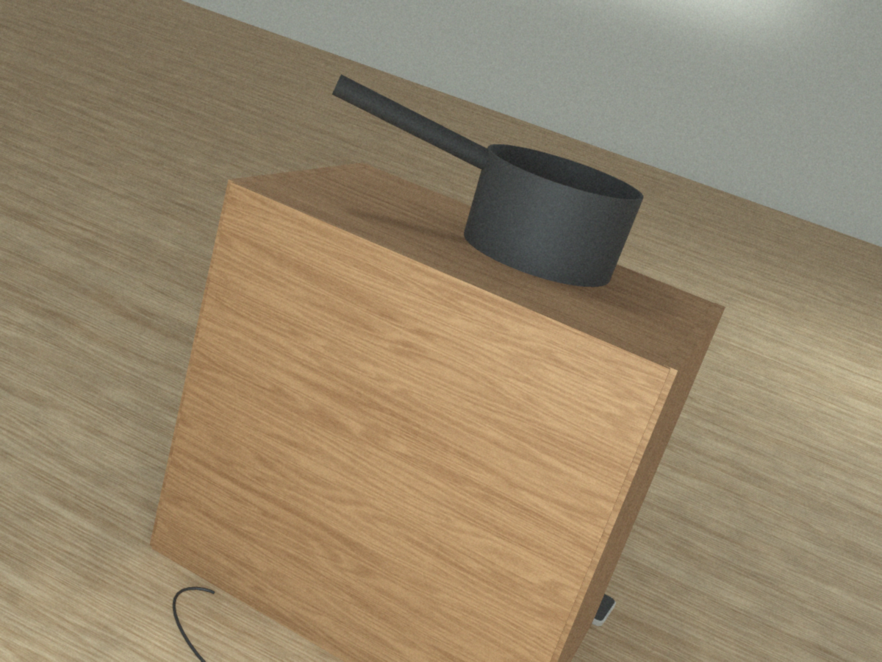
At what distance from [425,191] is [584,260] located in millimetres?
278

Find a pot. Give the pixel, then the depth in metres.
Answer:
[526, 202], 0.942 metres

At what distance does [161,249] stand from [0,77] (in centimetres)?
135.8

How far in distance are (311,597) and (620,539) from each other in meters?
0.340

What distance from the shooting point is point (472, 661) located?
3.157ft

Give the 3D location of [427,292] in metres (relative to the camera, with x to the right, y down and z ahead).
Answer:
(-0.013, -0.036, 0.895)

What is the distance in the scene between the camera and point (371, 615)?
1.001 m

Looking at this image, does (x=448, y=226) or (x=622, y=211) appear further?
(x=448, y=226)

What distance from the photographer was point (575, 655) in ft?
3.782

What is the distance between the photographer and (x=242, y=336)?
99.2 centimetres

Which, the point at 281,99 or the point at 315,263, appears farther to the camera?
the point at 281,99

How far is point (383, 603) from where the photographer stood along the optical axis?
0.992 m

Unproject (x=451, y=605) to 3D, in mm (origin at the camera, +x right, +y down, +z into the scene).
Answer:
(11, 272, 958)

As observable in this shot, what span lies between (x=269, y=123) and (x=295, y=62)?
5.818 ft

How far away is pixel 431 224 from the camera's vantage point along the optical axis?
1.029 meters

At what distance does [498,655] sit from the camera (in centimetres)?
94.8

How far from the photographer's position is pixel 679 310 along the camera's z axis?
0.999 metres

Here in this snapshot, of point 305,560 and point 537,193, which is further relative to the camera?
point 305,560
